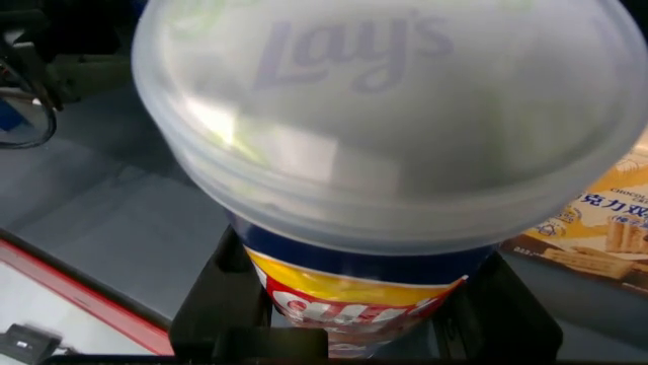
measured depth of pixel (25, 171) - 43.6 cm
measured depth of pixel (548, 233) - 21.2 cm
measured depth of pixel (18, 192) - 41.6 cm
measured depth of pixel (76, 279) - 31.9 cm
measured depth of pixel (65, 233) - 36.4 cm
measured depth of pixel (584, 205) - 17.9 cm
